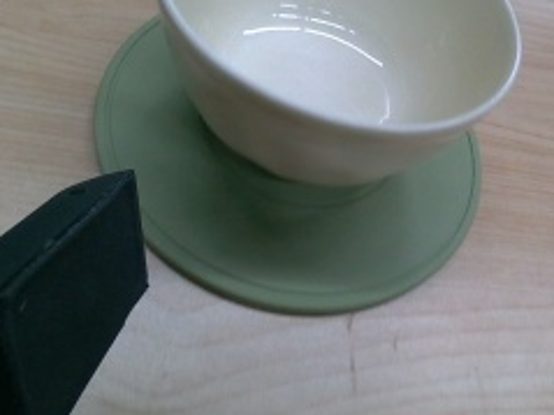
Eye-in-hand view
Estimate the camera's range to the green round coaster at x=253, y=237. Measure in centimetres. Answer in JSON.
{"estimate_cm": 17.4}
